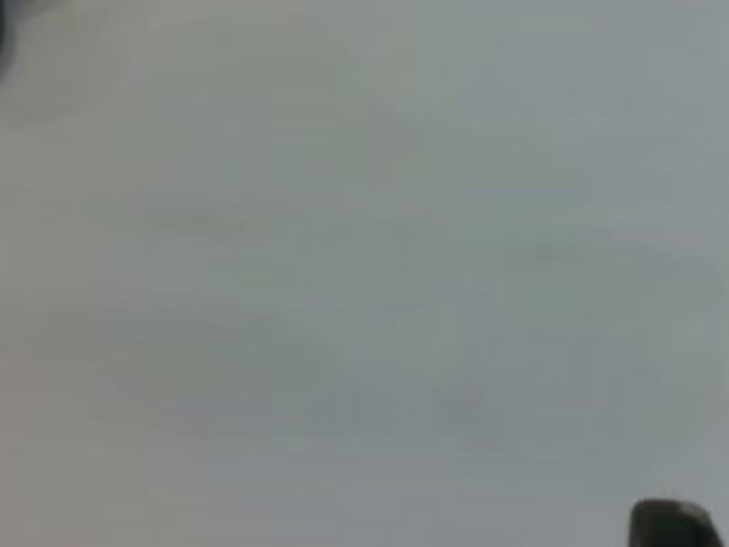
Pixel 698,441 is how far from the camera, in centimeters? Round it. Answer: 49
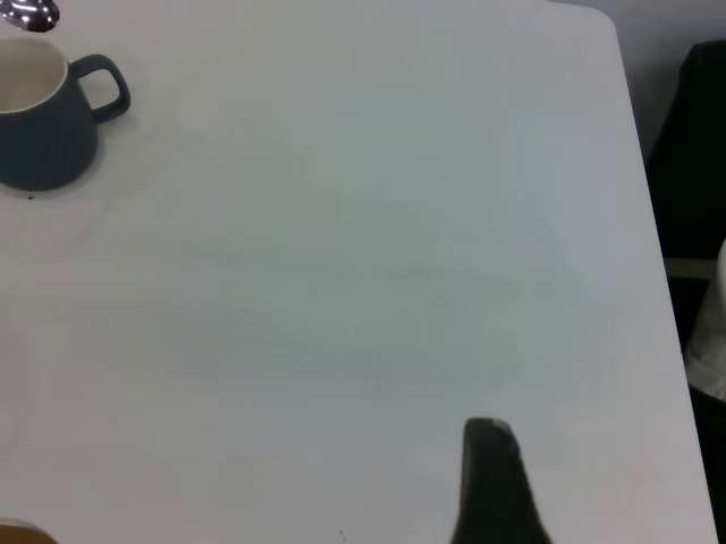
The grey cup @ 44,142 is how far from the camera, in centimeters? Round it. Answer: 50
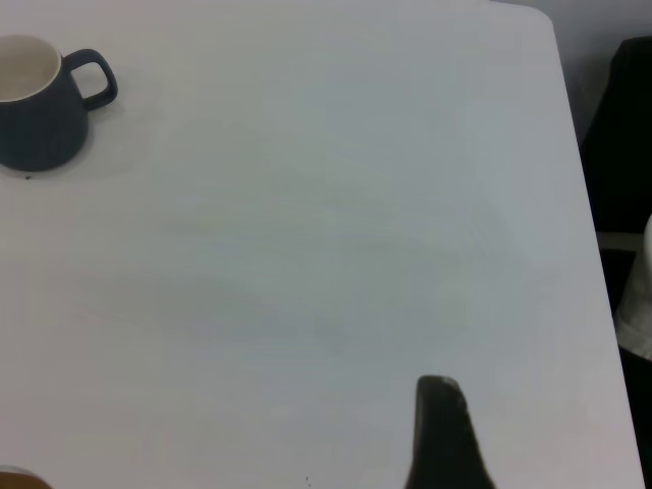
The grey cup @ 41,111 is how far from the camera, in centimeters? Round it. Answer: 49
